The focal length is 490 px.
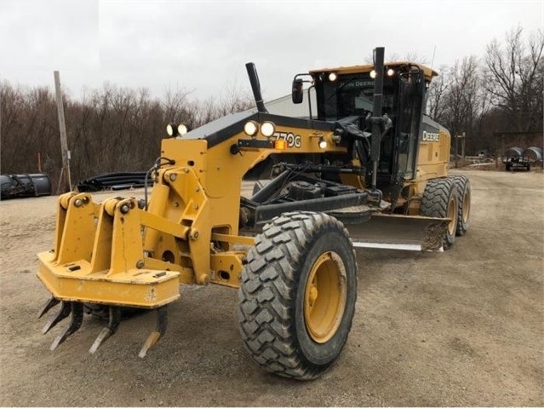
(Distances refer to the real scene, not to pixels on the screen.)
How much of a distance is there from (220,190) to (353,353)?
1.65 meters

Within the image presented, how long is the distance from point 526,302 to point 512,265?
1.57m

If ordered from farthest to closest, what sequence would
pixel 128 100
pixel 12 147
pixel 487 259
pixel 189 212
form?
pixel 128 100
pixel 12 147
pixel 487 259
pixel 189 212

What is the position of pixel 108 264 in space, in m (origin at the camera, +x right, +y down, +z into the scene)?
(-1.05, 0.39, 3.17)

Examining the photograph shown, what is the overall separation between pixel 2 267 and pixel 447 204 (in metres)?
6.26

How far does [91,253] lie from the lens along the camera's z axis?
346 cm

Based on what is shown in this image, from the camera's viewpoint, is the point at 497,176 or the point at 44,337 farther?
the point at 497,176

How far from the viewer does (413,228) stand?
6594mm

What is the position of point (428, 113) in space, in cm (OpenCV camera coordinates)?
(265, -153, 835)

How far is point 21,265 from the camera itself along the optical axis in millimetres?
6555

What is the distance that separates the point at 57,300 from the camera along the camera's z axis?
3393 mm

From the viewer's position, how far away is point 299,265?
10.5 ft

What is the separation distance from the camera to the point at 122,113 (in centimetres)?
2431

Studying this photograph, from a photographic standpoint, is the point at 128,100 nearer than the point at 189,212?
No

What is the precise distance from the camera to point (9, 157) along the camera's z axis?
2034 cm

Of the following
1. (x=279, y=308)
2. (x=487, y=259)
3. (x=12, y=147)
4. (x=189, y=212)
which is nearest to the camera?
(x=279, y=308)

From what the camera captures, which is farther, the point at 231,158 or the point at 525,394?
the point at 231,158

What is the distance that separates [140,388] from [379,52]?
12.6 ft

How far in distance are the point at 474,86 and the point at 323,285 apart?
49967 mm

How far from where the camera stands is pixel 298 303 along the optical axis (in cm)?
316

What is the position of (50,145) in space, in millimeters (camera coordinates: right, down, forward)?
(-9674, -2567, 21547)

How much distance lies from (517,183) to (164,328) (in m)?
19.4

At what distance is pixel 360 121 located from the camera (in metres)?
6.60
